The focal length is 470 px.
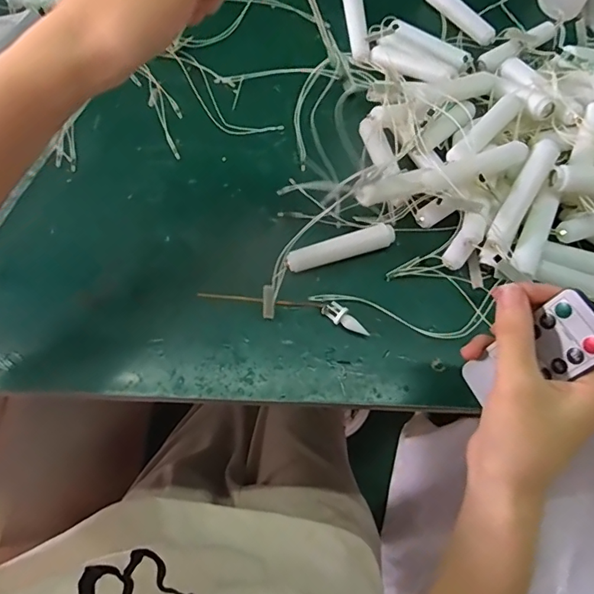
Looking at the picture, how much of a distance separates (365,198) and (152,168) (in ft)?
0.680

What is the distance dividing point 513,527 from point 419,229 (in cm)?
23.7

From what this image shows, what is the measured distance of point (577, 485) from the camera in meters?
0.524

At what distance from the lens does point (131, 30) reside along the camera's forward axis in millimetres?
212

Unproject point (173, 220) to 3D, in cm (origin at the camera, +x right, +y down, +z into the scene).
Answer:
(-11.0, -6.8, 42.1)

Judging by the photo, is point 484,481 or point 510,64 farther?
point 510,64

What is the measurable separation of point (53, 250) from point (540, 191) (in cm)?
40.3

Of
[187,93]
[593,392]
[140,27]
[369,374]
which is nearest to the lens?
[140,27]

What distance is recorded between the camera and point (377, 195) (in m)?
0.356

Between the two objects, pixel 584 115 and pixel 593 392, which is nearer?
pixel 593 392

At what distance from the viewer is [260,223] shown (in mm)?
412

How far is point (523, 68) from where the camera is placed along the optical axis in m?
0.426

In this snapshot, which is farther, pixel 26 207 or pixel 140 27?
pixel 26 207

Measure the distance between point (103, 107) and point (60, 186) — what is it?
9.8 centimetres

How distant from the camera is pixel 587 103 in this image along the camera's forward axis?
0.393 meters

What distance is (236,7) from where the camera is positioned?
0.498 metres

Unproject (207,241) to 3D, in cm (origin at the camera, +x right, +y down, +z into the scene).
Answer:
(-7.7, -4.8, 41.1)

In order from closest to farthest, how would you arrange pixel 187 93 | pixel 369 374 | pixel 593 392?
pixel 593 392, pixel 369 374, pixel 187 93

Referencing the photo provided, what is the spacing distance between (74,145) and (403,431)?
87.5 centimetres

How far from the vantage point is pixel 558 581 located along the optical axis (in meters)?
0.505

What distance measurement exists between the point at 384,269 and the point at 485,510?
19.5 centimetres

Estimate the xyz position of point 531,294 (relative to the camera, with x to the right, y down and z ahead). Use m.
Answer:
(0.125, -0.001, 0.255)

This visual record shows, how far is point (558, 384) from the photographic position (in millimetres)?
241
